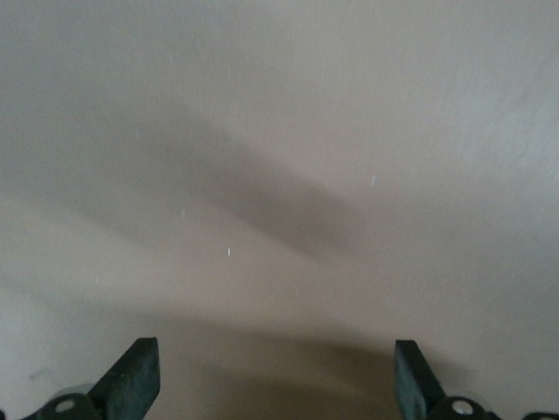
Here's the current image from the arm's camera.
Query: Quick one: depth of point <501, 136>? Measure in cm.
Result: Around 20.0 centimetres
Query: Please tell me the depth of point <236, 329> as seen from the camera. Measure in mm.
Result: Around 263 millimetres
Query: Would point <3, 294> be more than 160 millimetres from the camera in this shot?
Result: Yes
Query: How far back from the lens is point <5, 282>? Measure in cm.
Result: Around 27.7 centimetres
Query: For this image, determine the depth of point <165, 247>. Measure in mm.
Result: Around 250 millimetres
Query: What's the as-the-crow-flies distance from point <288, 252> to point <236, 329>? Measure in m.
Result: Around 0.067 metres
